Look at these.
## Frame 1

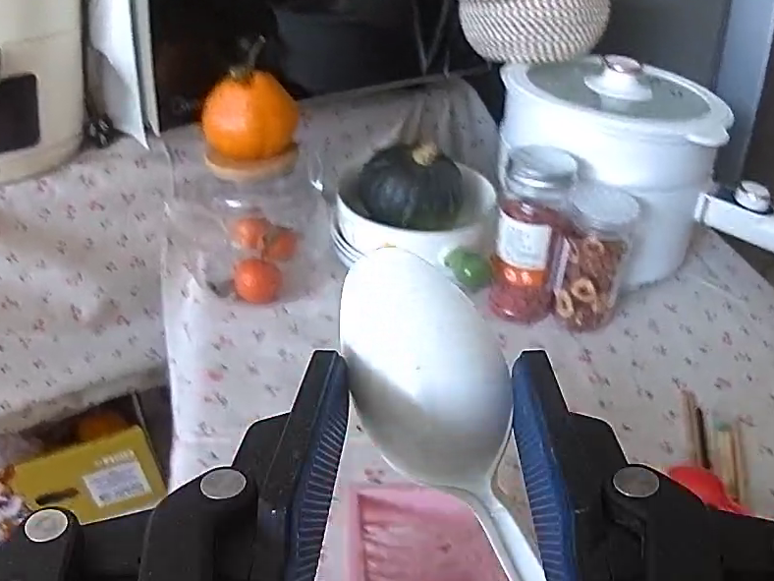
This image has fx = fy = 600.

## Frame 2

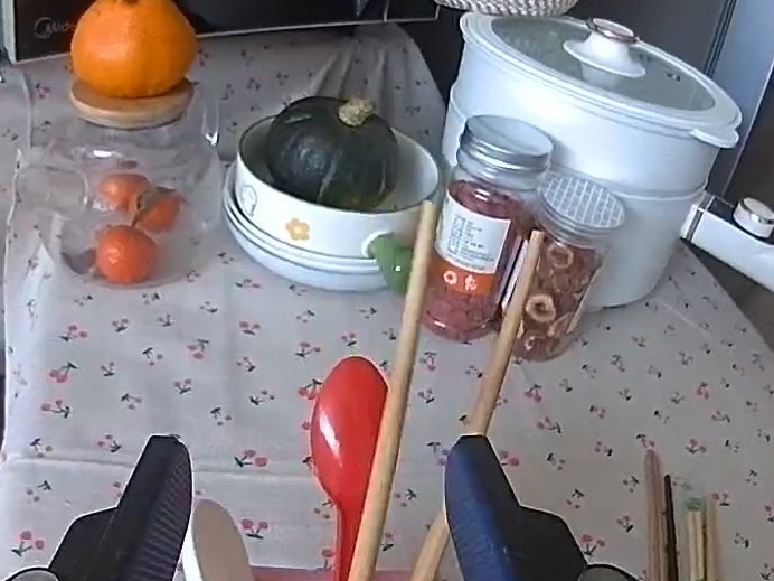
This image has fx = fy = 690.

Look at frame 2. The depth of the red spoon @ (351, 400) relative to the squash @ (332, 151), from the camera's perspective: closer.
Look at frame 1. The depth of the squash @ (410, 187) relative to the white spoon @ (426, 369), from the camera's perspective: farther.
